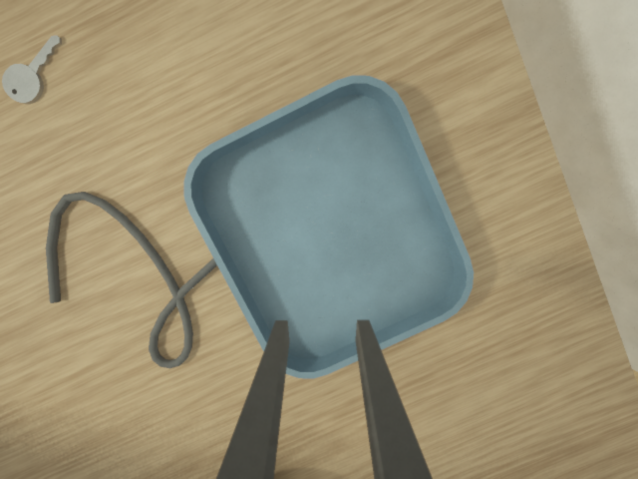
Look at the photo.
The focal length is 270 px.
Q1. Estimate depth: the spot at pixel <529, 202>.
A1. roughly 22.4 centimetres

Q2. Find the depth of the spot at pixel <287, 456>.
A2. roughly 24.8 centimetres

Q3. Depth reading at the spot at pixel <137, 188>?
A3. roughly 22.0 centimetres

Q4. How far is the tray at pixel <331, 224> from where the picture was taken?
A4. roughly 22.2 centimetres

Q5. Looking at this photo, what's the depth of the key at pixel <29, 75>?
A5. roughly 20.7 centimetres

